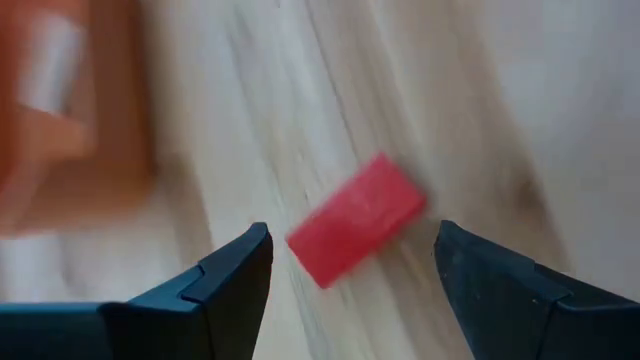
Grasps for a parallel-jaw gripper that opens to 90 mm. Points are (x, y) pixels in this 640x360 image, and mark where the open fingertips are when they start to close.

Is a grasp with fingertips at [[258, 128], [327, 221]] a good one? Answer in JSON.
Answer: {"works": false, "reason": "finger_hits_object"}

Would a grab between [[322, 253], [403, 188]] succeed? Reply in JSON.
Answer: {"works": false, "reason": "too_narrow"}

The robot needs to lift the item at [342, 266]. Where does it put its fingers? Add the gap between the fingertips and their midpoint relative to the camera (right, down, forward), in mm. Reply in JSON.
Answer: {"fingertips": [[329, 183], [396, 264]], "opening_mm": 54, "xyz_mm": [20, 20, 165]}

